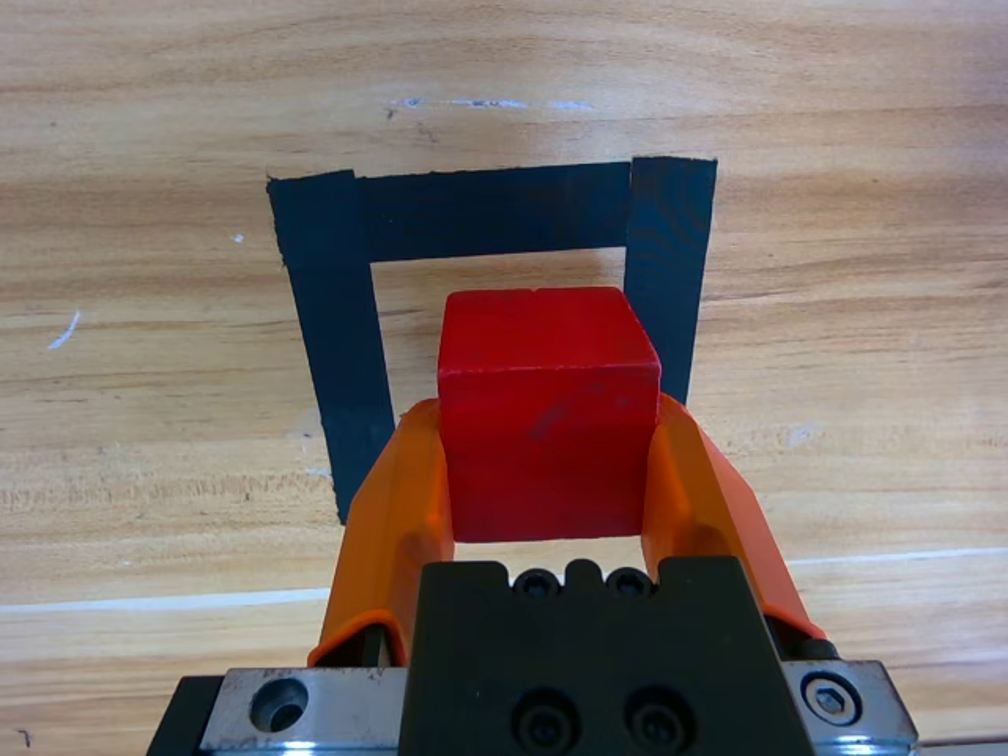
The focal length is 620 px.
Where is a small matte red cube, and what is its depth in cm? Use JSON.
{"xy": [547, 370], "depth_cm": 10.8}
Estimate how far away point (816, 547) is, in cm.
20.5
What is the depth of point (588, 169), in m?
0.142
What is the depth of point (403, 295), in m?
0.155
